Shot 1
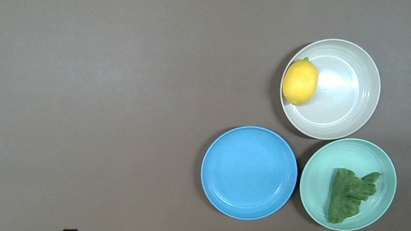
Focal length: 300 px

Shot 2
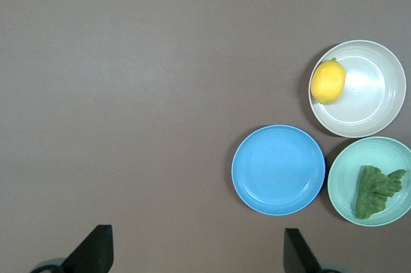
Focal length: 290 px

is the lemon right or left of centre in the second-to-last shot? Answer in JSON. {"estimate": "right"}
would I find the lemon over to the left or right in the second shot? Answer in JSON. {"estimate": "right"}
